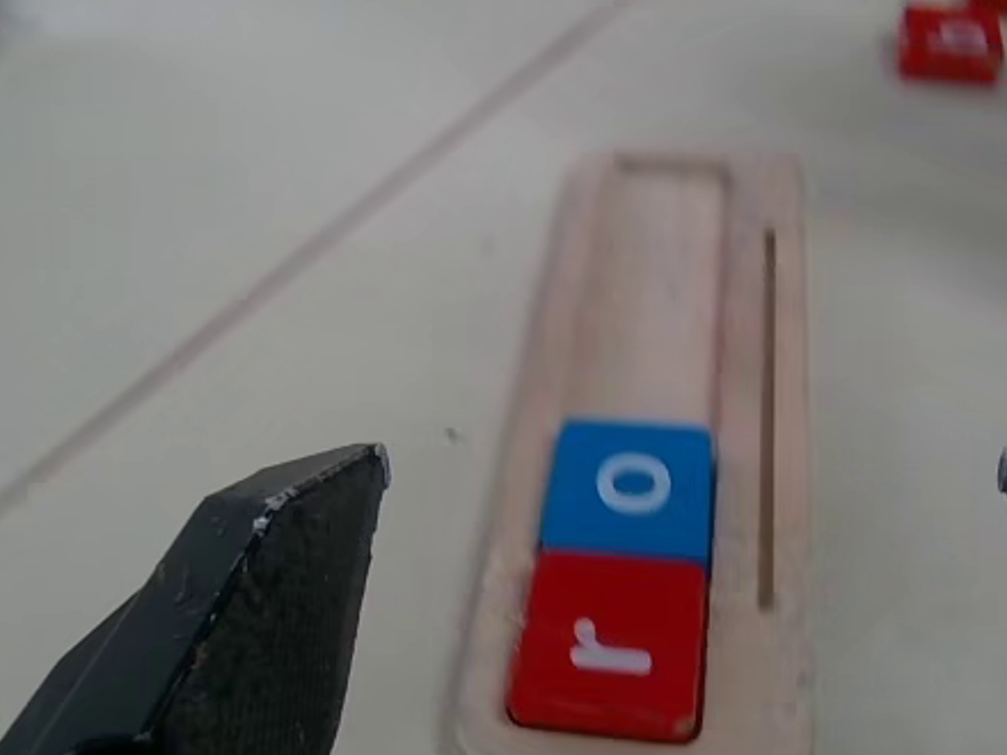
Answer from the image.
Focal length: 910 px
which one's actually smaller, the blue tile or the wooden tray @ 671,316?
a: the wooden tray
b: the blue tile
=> b
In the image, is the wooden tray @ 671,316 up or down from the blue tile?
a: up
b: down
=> a
